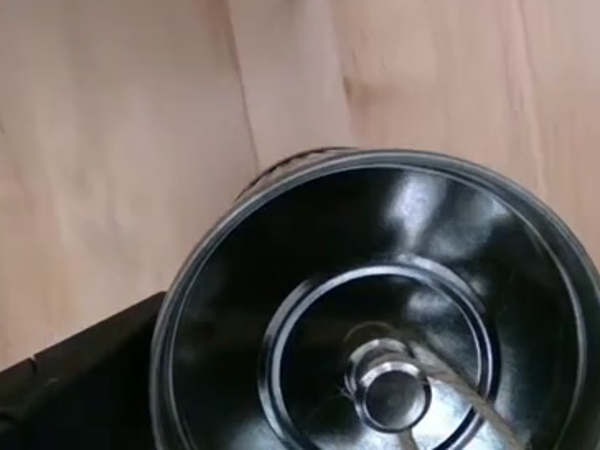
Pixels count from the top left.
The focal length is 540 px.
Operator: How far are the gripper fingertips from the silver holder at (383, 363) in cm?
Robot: 2.9
